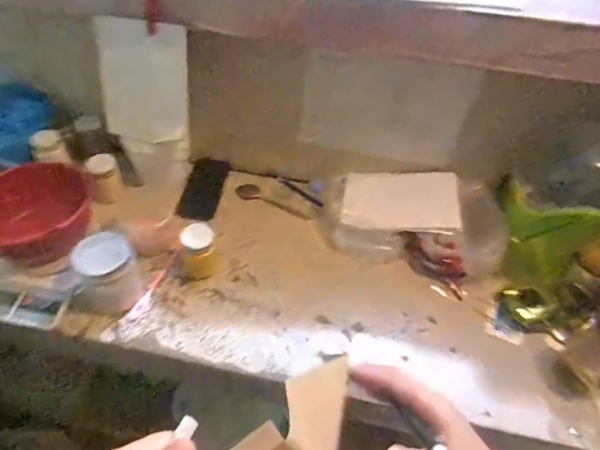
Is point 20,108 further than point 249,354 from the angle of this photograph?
Yes

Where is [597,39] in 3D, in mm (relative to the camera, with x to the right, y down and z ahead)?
(390, -246, 574)

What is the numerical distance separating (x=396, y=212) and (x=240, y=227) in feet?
0.971

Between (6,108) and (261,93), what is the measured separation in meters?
0.549

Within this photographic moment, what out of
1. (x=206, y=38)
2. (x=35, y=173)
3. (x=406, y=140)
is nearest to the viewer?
(x=35, y=173)

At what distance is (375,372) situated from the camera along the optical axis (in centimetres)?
38.6

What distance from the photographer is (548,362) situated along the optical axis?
68.0 centimetres

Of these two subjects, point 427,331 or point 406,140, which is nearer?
point 427,331

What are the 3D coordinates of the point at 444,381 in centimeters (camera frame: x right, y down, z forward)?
(21.5, 23.3, 66.9)

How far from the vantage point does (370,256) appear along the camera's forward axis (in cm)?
78.9

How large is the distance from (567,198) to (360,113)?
376 mm

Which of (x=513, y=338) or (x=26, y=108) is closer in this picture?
(x=513, y=338)

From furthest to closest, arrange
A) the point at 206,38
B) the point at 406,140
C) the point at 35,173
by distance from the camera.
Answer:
the point at 406,140, the point at 206,38, the point at 35,173

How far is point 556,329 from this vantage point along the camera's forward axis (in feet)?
2.357

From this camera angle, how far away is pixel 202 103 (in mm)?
796

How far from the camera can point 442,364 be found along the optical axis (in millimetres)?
683

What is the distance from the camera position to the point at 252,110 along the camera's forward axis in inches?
32.17

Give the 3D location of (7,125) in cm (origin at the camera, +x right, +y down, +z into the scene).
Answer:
(-62.0, -21.1, 84.8)

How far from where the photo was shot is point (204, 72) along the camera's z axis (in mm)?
765

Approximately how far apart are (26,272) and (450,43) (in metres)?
0.760

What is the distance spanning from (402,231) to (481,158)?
0.206m

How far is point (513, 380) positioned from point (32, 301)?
75.3cm

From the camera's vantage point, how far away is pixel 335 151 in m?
0.864
